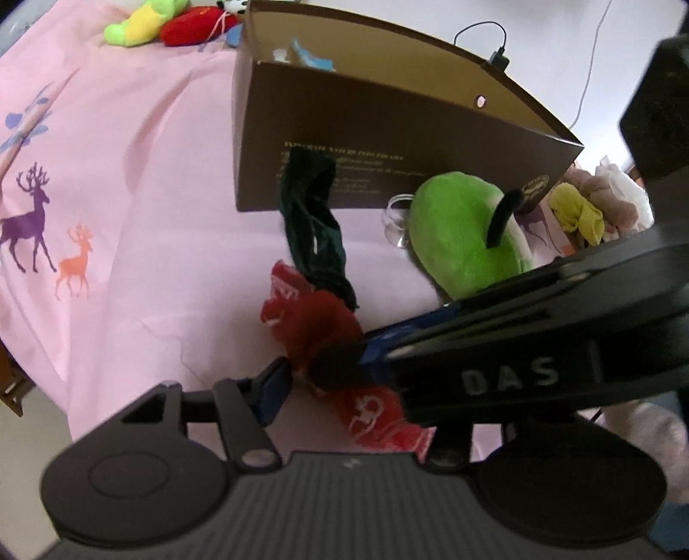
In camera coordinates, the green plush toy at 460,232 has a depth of 0.185 metres.
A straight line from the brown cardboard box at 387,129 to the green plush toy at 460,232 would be 0.076 metres long.
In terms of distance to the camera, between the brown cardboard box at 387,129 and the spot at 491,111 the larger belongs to the spot at 491,111.
